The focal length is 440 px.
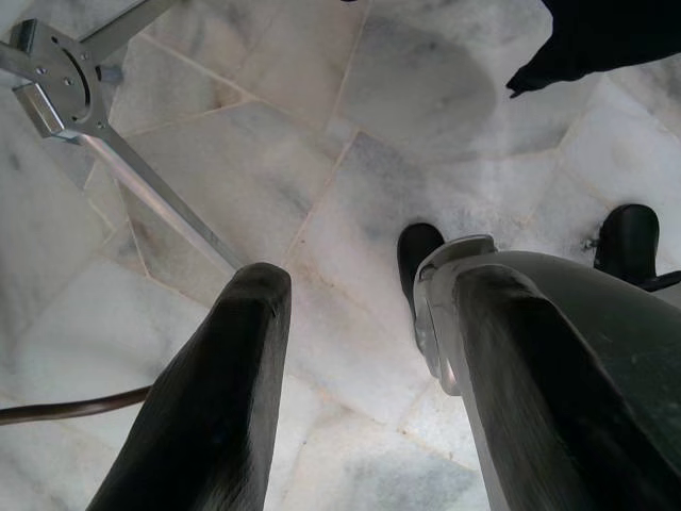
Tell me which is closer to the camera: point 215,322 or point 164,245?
point 215,322

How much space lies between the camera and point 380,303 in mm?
623

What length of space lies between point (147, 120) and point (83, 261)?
0.770 feet

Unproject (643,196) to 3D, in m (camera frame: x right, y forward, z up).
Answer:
(0.398, 0.576, 0.081)

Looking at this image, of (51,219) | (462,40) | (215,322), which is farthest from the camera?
(51,219)

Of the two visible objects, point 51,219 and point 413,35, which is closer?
point 413,35

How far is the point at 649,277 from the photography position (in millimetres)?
572

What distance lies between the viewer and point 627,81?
0.56 m

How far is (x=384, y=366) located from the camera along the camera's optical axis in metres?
0.63

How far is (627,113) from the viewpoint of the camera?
56.8cm

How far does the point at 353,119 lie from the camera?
1.966ft

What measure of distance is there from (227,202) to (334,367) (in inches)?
11.32

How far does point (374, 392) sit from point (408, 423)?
68mm

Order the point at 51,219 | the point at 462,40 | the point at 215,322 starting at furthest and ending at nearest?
the point at 51,219 → the point at 462,40 → the point at 215,322

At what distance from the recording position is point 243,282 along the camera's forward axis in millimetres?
84

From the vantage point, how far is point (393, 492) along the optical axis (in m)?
0.65

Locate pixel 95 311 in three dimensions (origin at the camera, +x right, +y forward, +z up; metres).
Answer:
(-0.385, 0.664, -0.084)

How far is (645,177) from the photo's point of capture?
573 millimetres

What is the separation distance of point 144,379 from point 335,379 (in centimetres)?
29.8

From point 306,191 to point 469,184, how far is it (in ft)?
0.74

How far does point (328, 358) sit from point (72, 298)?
1.330 ft

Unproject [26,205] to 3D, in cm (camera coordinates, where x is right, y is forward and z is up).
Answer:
(-48.5, 65.4, 7.7)

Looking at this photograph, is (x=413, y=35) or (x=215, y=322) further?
(x=413, y=35)
